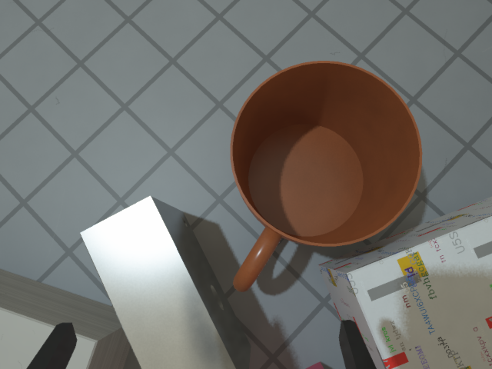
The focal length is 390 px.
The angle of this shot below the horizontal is 81°.
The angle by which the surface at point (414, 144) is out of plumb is 1°.
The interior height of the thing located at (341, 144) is 0.078 m.
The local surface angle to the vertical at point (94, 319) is 0°.
